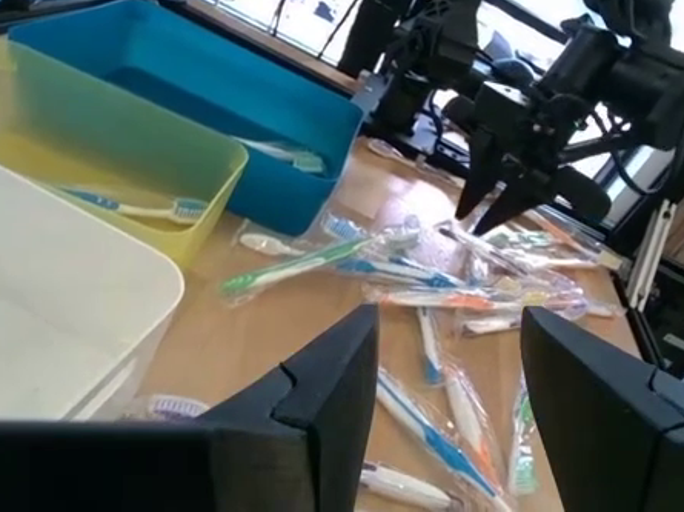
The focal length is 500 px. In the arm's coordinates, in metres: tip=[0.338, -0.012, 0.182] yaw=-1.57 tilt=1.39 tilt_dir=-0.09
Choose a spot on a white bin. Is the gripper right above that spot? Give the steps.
White bin: pixel (45, 295)
Going straight down, the gripper lands: below the image
Error right in the image ≈ -0.137 m
Error up in the image ≈ 0.121 m
Image right, in the arm's axes = (cos(yaw), sin(yaw)) = (cos(-1.57), sin(-1.57)) = (0.001, -1.000)
Image up, in the arm's axes = (-sin(yaw), cos(yaw)) = (1.000, 0.001)
Move = error right * image right + error up * image up = -0.137 * (0.001, -1.000) + 0.121 * (1.000, 0.001) = (0.121, 0.137) m
New position = tip + move = (0.338, -0.012) + (0.121, 0.137) = (0.459, 0.125) m
Length of the move = sqrt(0.121^2 + 0.137^2) = 0.183 m
Lined up (within 0.02 m)? 0.183 >= 0.02, so no
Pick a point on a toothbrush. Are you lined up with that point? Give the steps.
Toothbrush: pixel (426, 322)
Going straight down, the gripper lands: below the image
Error right in the image ≈ 0.096 m
Error up in the image ≈ 0.227 m
Image right, in the arm's axes = (cos(yaw), sin(yaw)) = (cos(-1.57), sin(-1.57)) = (0.001, -1.000)
Image up, in the arm's axes = (-sin(yaw), cos(yaw)) = (1.000, 0.001)
Move = error right * image right + error up * image up = 0.096 * (0.001, -1.000) + 0.227 * (1.000, 0.001) = (0.227, -0.096) m
New position = tip + move = (0.338, -0.012) + (0.227, -0.096) = (0.565, -0.108) m
Length of the move = sqrt(0.227^2 + (-0.096)^2) = 0.246 m
Lined up (within 0.02 m)? 0.246 >= 0.02, so no
